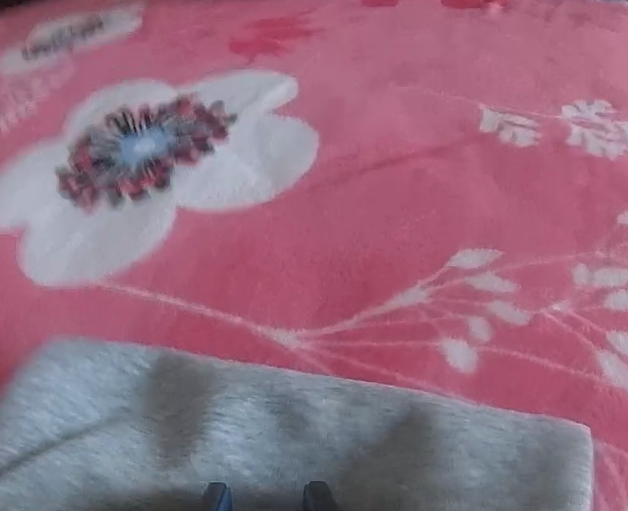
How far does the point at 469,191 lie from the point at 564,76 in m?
0.181

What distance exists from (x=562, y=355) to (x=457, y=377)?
0.150ft

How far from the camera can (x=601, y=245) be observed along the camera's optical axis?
0.254 m

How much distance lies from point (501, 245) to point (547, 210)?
3.9 centimetres

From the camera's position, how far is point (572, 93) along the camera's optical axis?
0.378 meters

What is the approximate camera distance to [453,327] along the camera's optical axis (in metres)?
0.238

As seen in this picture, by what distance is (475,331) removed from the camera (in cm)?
23.4

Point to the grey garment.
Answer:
(350, 441)

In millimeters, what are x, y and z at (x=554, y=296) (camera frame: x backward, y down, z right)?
(-239, 15, 108)

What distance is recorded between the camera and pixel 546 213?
281 millimetres

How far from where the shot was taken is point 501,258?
26.4 cm

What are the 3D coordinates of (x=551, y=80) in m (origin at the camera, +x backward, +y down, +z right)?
(-0.401, -0.141, 0.183)

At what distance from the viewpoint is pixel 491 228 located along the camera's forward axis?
0.282 metres

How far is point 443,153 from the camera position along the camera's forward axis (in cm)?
34.2
